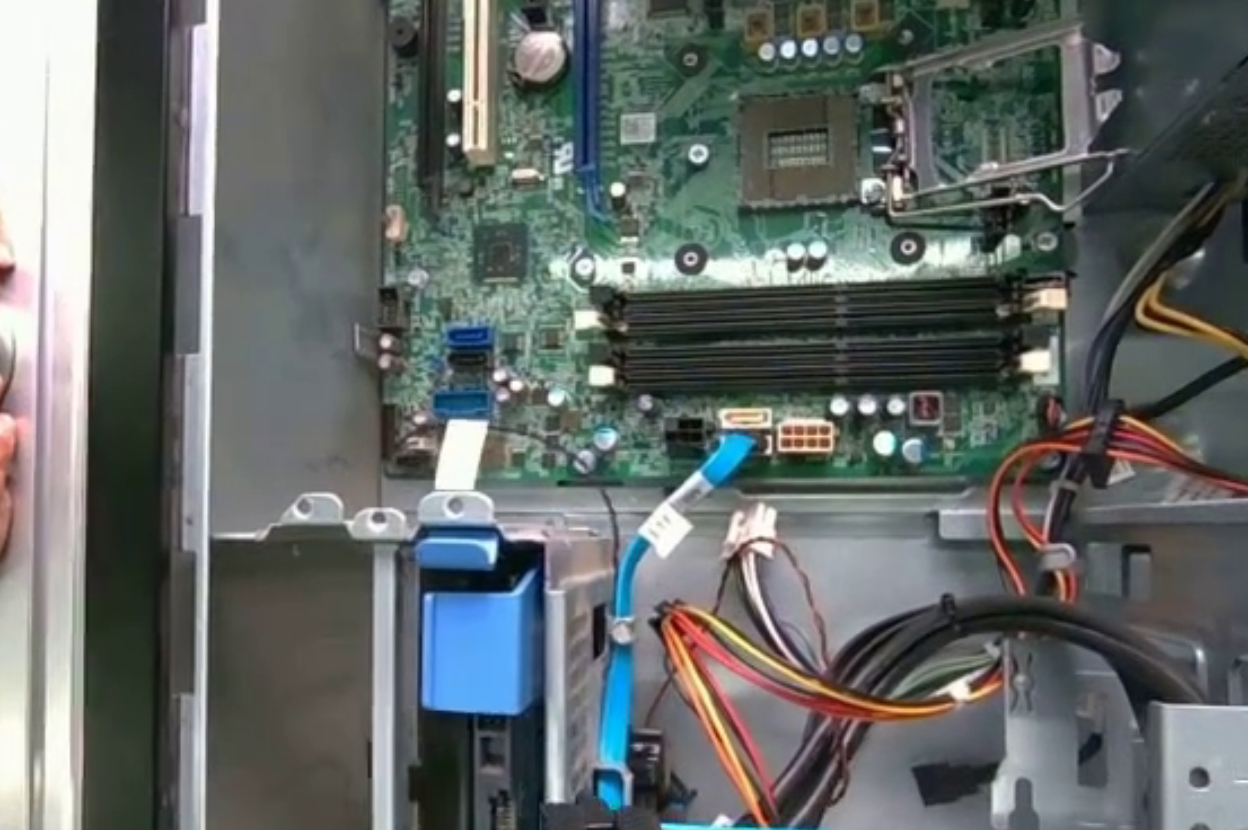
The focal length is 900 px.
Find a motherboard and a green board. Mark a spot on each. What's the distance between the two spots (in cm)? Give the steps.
Motherboard: at (712, 190), depth ≈ 32.7 cm
Green board: at (682, 77), depth ≈ 33.0 cm
Difference in the image plane ≈ 4.5 cm
Depth difference = 33.0 - 32.7 = 0.3 cm
Straight-line distance = √(difference in the image plane² + depth difference²) = √(4.5² + 0.3²) = 4.5 cm
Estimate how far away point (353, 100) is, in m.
0.335
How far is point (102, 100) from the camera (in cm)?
20.1
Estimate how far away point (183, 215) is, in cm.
20.2
